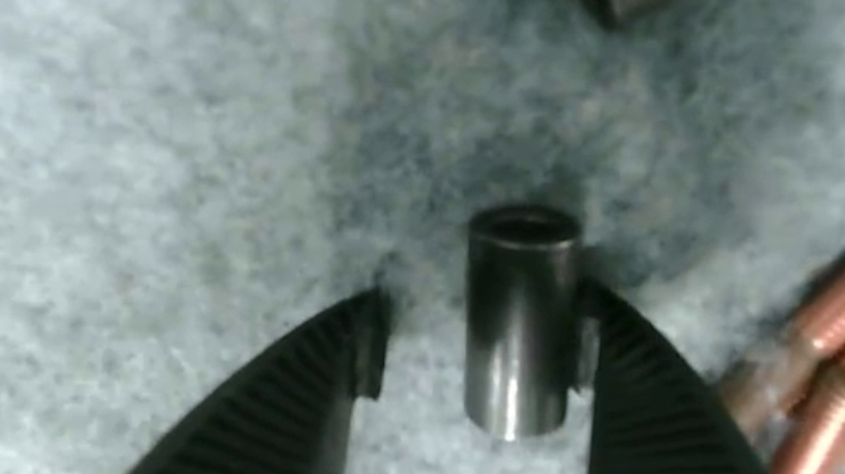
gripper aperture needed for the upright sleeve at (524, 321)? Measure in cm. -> 1.8 cm
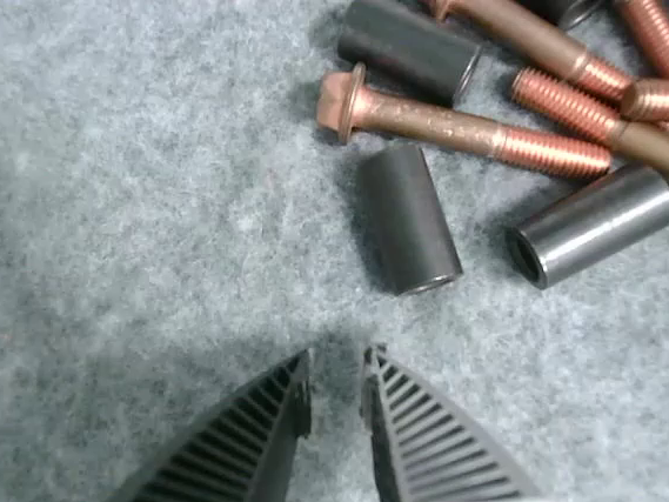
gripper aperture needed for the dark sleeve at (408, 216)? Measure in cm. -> 1.8 cm
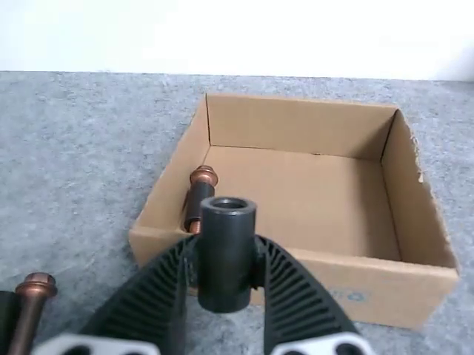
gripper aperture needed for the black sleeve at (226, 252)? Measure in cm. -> 2.1 cm
